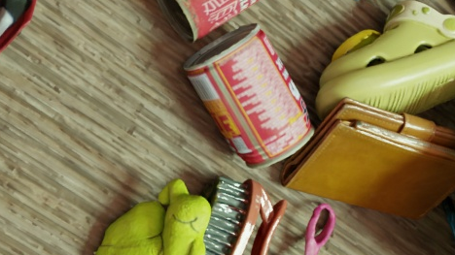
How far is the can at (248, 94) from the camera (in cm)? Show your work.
Opposite edges: (216, 38), (286, 158)
Real size ≈ 10.4 cm
Size in pixels = √((286 - 216)² + (158 - 38)²) = 139 px
Focal length ≈ 890 px
Distance = focal length × real size / size in pixels = 890 × 10.4 / 139 = 66.6 cm
